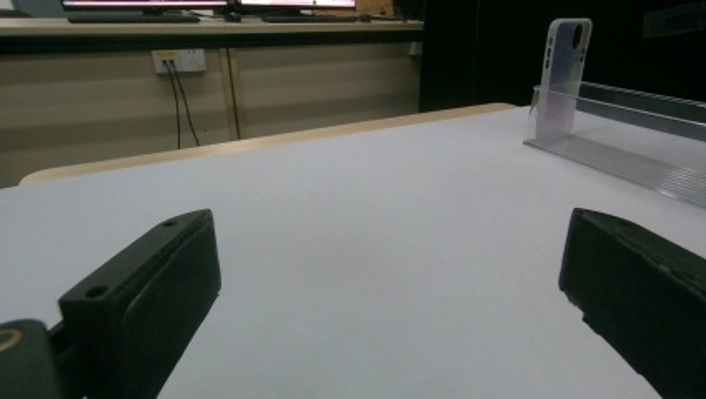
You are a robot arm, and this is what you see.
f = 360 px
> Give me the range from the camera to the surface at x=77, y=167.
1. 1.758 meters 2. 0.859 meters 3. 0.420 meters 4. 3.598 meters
3.
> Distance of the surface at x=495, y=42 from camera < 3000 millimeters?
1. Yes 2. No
1.
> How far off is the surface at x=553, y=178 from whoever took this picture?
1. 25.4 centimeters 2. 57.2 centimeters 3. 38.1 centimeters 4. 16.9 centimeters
3.
